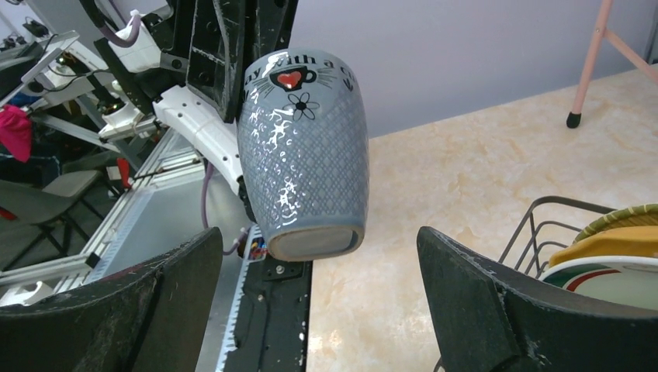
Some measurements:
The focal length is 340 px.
Looking at this photo's reflection in a mirror, which side of the picture is the dish rack at column 535, row 246 on, right or left?
a) right
b) left
=> b)
Which way should the dish rack at column 535, row 246 slide to get farther from the centre of the photo, right or left?
a) right
b) left
=> a)
